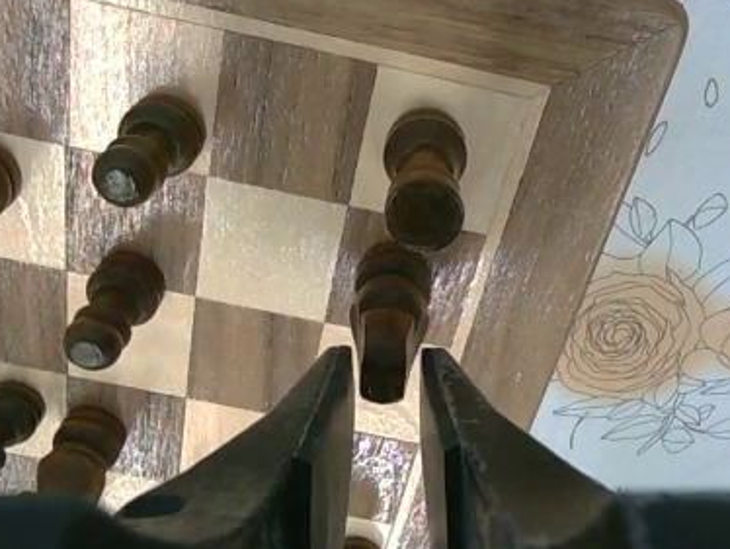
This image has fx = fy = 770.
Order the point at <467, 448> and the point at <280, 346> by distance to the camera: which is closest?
The point at <467, 448>
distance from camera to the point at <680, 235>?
Around 18.5 cm
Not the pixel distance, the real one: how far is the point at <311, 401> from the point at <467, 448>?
Around 2.9 cm
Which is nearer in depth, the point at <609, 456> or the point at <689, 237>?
The point at <689, 237>
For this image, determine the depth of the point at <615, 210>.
Around 15.7 cm
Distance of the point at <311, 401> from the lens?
Around 11.3 cm
